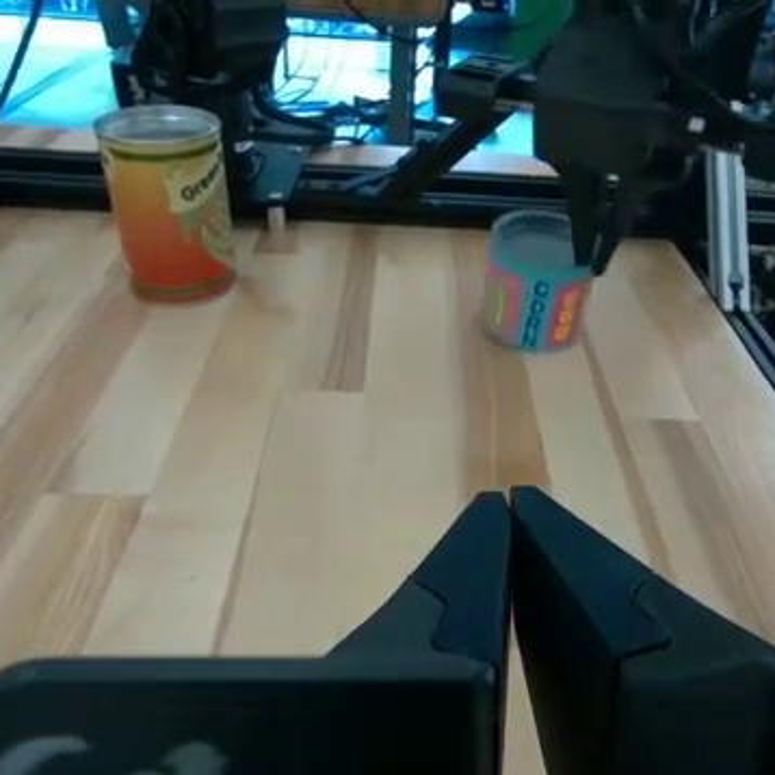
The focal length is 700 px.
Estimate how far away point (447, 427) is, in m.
0.351
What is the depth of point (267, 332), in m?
0.409
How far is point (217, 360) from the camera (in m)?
0.384
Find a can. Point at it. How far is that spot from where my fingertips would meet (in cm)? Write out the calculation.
Where the fingertips would meet: pixel (504, 519), depth ≈ 11.0 cm
Can: pixel (161, 139), depth ≈ 37.3 cm
Forward = object depth - fingertip depth = 37.3 - 11.0 = 26.3 cm
Right of the fingertips ≈ -15.9 cm
Down from the fingertips ≈ -15.6 cm
Distance = √(forward² + right² + down²) = √(26.3² + (-15.9)² + (-15.6)²) = 34.5 cm
